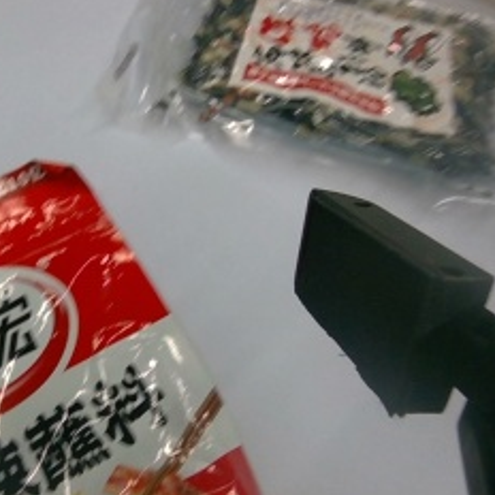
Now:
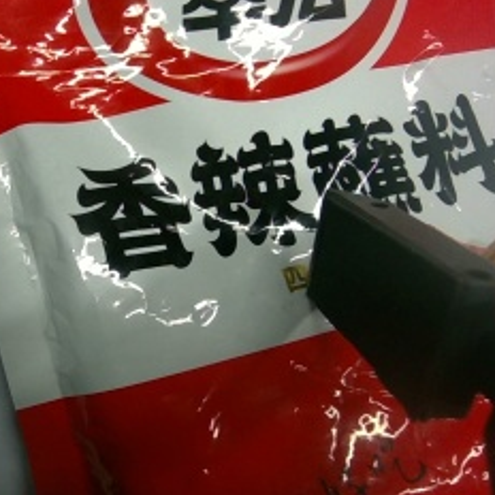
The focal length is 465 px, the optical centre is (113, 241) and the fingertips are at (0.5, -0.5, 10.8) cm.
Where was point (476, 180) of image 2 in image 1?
[148, 420]
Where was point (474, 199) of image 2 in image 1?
[147, 435]
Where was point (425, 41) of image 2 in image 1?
[96, 341]
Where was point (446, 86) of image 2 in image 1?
[115, 364]
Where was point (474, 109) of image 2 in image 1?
[137, 373]
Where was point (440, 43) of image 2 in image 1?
[106, 339]
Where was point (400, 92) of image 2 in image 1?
[82, 382]
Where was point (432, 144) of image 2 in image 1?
[110, 407]
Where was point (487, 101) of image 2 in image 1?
[142, 364]
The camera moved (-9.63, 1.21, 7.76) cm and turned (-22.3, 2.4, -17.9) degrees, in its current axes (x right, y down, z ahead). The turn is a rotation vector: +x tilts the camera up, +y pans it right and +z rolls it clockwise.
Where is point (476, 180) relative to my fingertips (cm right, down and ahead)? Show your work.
In image 1: (148, 420)
Lens distortion: small
Corrected for the turn = (148, 420) rotated by (22.3, -2.4, 17.9) degrees = (101, 233)
Shift in x = 101 - 476 = -375 px
Pixels from centre = 101 - 113 = -12 px
Depth = (focal length * move right - pixels from centre * move ahead) / shift = (465 * (-9.63) - (-12) * 7.76) / (-375) = (-4477.95 - (-93.12)) / (-375) = -4384.83 / (-375) = 11.7 cm
Right of the camera: about 9.3 cm
Down from the camera: about -1.6 cm
From the fingertips = (right, down, depth) - fingertips = (9.3, -1.6, 11.7) - (0.5, -0.5, 10.8) = (8.8, -1.1, 0.9) cm
Between the fingers? no
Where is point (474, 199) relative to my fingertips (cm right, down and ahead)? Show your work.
In image 1: (147, 435)
Lens distortion: small
Corrected for the turn = (147, 435) rotated by (22.3, -2.4, 17.9) degrees = (96, 244)
Shift in x = 96 - 474 = -378 px
Pixels from centre = 96 - 113 = -17 px
Depth = (focal length * move right - pixels from centre * move ahead) / shift = (465 * (-9.63) - (-17) * 7.76) / (-378) = (-4477.95 - (-131.92)) / (-378) = -4346.03 / (-378) = 11.5 cm
Right of the camera: about 9.1 cm
Down from the camera: about -1.1 cm
From the fingertips = (right, down, depth) - fingertips = (9.1, -1.1, 11.5) - (0.5, -0.5, 10.8) = (8.6, -0.6, 0.7) cm
Between the fingers? no
